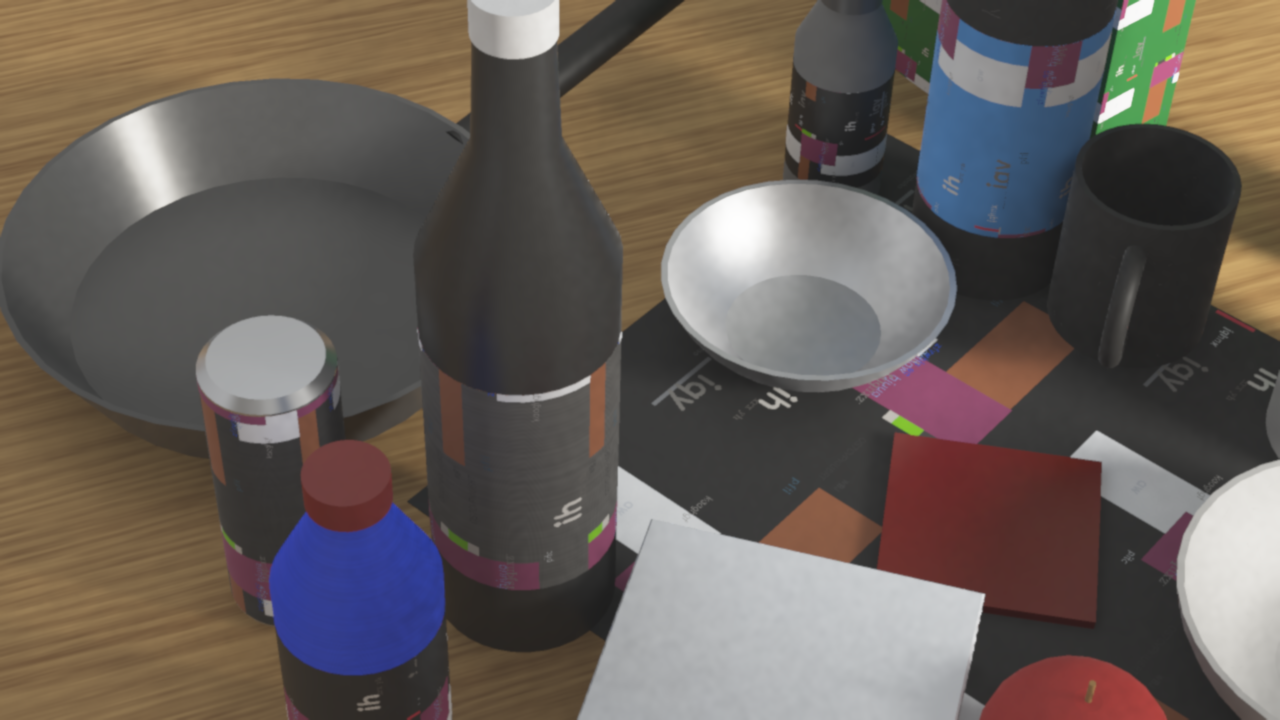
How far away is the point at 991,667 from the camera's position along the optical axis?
3.040 feet

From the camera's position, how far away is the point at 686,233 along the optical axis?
1.06 metres

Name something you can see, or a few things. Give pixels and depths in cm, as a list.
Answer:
- mug [1136,266]: 99.0 cm
- bowl [808,284]: 108.1 cm

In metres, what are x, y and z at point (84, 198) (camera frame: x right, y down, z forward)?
(-0.264, -0.077, 1.082)

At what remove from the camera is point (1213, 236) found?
100.4 cm

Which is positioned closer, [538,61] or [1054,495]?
[538,61]

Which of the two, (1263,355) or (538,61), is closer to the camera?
(538,61)

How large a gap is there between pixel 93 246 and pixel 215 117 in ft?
0.29

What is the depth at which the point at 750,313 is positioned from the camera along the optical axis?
41.98 inches

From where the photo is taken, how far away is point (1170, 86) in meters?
1.12

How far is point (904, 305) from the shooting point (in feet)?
3.48

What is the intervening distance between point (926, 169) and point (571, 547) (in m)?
0.28

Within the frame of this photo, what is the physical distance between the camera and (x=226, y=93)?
111.4cm

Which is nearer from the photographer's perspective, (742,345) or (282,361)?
(282,361)

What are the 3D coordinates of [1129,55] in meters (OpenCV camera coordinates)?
(0.232, -0.145, 1.078)

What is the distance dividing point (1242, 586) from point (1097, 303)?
156 mm

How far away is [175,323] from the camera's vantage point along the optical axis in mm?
1053

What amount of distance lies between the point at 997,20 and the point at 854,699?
1.004ft
